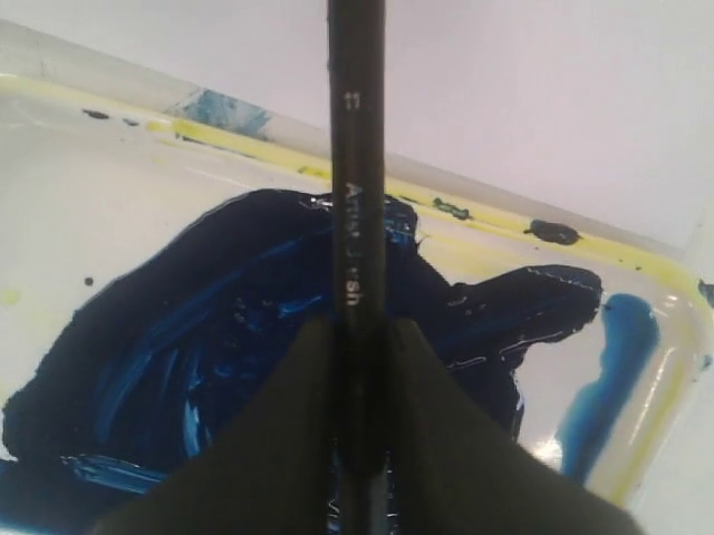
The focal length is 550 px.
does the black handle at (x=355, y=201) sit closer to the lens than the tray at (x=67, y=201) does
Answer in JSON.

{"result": true}

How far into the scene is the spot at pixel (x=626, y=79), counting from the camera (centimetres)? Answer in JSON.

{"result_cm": 18.4}

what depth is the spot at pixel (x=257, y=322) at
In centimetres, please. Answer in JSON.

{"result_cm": 18.9}

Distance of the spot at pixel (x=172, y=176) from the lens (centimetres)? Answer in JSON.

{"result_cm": 18.1}

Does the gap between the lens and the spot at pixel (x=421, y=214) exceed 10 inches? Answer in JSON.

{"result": false}

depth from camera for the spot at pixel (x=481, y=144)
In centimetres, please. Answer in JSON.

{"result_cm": 18.8}

